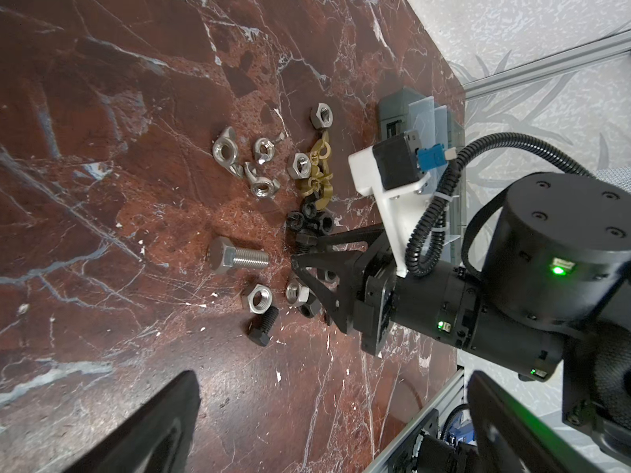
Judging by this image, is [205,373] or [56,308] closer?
[56,308]

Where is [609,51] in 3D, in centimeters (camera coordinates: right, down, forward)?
(62.5, -36.8, 51.3)

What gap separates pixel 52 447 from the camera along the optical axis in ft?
0.534

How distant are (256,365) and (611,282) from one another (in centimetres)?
25.5

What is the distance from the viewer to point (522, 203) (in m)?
0.126

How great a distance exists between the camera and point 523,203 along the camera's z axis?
126 millimetres

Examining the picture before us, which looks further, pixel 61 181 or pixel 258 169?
pixel 258 169

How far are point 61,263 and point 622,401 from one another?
31.1cm

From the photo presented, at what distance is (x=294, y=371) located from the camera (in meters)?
0.286

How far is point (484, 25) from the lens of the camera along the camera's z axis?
52.3cm

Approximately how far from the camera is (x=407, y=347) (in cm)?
47.2

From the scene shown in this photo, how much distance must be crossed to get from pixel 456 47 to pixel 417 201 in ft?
2.011

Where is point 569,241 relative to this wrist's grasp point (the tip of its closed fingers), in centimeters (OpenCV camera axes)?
(10.4, -4.9, 1.2)

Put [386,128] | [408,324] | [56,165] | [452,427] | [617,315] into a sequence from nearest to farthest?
1. [617,315]
2. [56,165]
3. [408,324]
4. [386,128]
5. [452,427]

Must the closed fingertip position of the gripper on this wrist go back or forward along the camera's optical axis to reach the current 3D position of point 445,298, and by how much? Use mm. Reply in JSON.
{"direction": "forward", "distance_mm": 87}

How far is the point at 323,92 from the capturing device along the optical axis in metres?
0.309

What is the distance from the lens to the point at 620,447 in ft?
0.410

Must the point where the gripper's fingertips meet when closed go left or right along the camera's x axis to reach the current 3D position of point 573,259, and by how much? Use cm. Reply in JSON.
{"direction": "right", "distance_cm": 10.5}

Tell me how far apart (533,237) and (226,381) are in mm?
241

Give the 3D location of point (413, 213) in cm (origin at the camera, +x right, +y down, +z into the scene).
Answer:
(7.2, -1.6, 18.8)

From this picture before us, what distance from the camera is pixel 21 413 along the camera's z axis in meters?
0.155

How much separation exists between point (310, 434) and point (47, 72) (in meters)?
0.359

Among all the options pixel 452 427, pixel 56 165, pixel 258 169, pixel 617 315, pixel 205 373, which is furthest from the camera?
pixel 452 427

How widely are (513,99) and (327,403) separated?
0.794 meters

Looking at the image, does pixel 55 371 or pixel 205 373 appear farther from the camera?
pixel 205 373

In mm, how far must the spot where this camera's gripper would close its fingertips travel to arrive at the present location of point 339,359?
263

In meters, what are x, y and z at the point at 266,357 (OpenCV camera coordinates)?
(-0.046, 0.109, 0.262)
